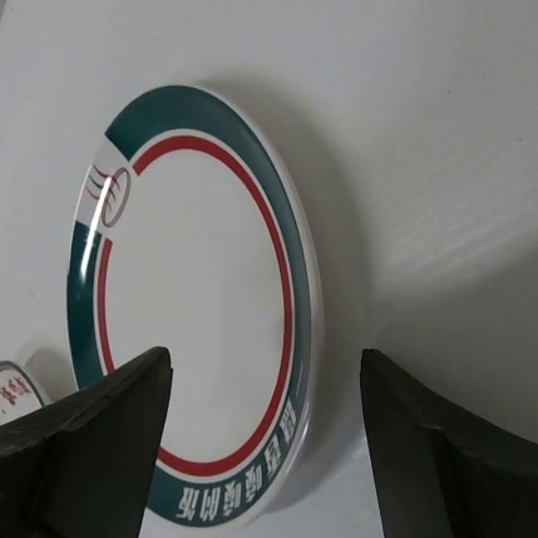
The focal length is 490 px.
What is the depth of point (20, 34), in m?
0.341
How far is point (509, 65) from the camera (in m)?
0.118
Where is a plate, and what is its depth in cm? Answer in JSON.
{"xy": [192, 260], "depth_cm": 21.0}
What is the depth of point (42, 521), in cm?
7.0
